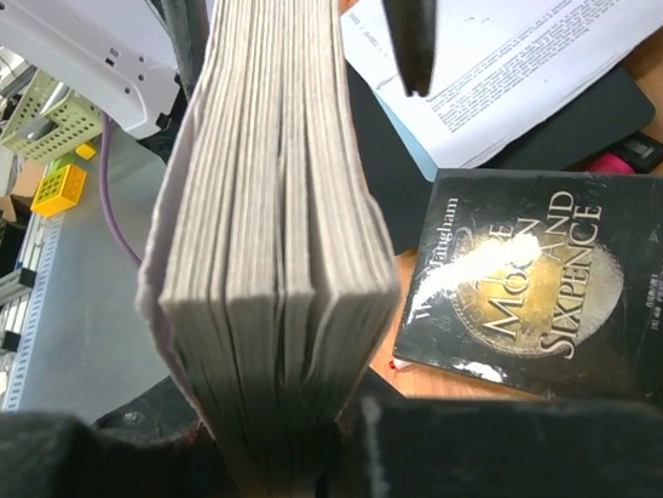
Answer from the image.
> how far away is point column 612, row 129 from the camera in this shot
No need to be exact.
0.37 metres, roughly.
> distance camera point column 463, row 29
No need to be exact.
I'd say 0.50 metres.
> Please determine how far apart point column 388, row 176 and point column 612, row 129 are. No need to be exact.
They're about 0.18 metres apart.
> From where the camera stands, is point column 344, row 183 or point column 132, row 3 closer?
Point column 344, row 183 is nearer the lens.
